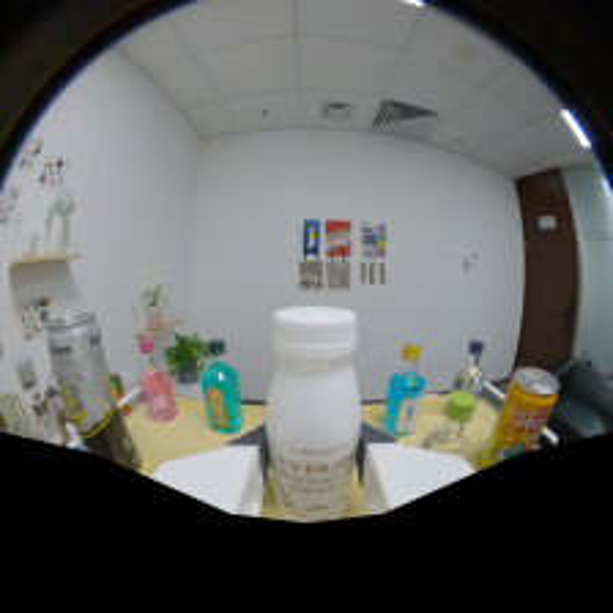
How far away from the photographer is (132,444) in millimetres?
141

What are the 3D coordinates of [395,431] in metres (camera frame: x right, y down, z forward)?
(0.092, 0.127, 0.212)

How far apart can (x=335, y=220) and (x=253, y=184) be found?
759 millimetres

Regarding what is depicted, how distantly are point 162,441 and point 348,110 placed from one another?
7.120 ft

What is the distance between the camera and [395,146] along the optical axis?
1725 mm

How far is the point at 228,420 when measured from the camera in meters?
0.218

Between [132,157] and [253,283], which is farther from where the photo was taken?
[253,283]

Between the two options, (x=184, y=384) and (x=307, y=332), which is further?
(x=184, y=384)

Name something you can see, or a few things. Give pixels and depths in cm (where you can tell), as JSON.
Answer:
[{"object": "teal bottle", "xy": [220, 389], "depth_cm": 21.2}, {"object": "pink bottle", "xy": [157, 389], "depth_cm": 22.0}, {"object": "white bottle", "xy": [313, 411], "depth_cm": 9.7}, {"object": "blue bottle", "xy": [406, 392], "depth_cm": 20.8}, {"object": "orange can", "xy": [521, 414]}, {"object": "silver can", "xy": [77, 370]}]

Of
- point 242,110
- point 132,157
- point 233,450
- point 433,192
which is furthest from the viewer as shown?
point 433,192

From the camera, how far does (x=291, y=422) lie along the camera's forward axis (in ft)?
0.325

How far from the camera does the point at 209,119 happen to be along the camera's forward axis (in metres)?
1.380

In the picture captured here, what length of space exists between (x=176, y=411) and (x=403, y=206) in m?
2.114

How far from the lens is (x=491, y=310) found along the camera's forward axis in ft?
6.362

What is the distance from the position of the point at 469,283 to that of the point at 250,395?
7.653 feet

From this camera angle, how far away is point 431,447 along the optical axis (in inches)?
4.63

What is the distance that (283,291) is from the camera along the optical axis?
192.0 centimetres

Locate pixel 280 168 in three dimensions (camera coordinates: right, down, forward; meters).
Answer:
(-0.222, -1.187, 1.772)
